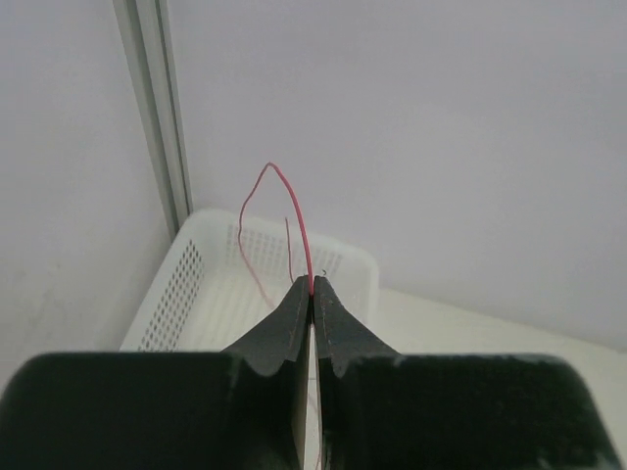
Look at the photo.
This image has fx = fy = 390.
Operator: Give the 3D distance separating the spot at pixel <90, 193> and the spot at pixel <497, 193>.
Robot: Roughly 0.389 m
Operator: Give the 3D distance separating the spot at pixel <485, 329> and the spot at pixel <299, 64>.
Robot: Roughly 0.505 m
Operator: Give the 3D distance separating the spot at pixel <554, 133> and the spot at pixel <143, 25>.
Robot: Roughly 0.355 m
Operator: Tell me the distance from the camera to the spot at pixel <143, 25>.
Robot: Roughly 0.301 m
